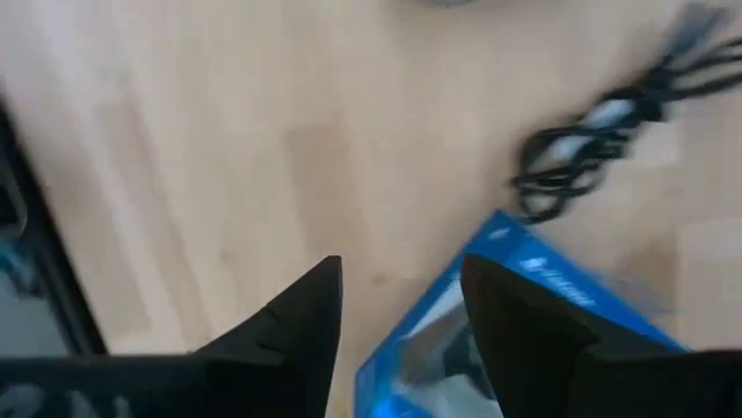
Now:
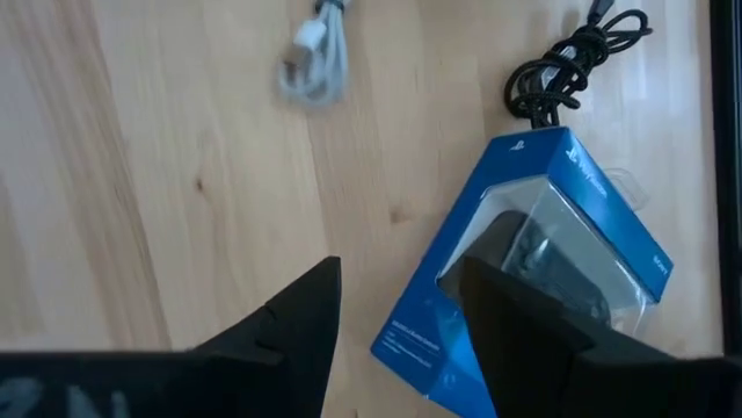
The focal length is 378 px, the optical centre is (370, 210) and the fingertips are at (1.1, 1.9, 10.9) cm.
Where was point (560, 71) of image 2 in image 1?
[586, 143]
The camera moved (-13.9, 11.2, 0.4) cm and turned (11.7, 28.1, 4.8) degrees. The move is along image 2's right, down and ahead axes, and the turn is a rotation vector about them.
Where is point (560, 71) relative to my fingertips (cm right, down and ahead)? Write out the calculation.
In image 1: (586, 143)
Lens distortion: small
Without the rotation = (586, 143) rotated by (-11.7, -28.1, -4.8) degrees = (377, 218)
Parallax in x = 377 − 560 = -183 px
Pixels from centre = 377 − 370 = 7 px
Depth = (focal length × move right − pixels from centre × move ahead) / parallax = (378 × (-13.9) − 7 × 0.4) / (-183) = (-5254.2 − 2.8) / (-183) = -5257 / (-183) = 28.7 cm
Right of the camera ≈ 14.6 cm
Down from the camera ≈ -10.7 cm
Offset = (right, down, depth) − fingertips = (14.6, -10.7, 28.7) − (1.1, 1.9, 10.9) = (13.5, -12.6, 17.8) cm
Is that point where the fingertips would close? no
